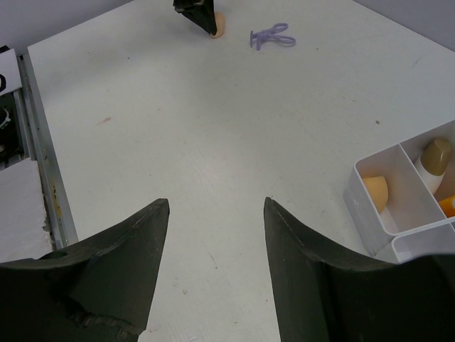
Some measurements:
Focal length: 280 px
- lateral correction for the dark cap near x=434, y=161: Right
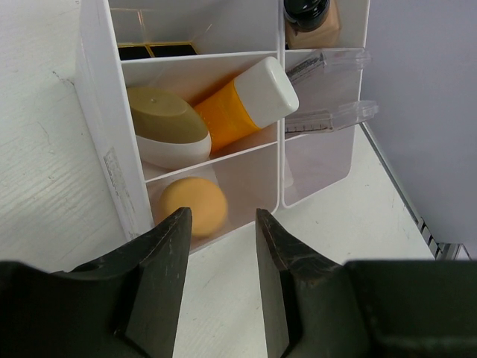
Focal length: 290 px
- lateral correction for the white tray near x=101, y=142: Left
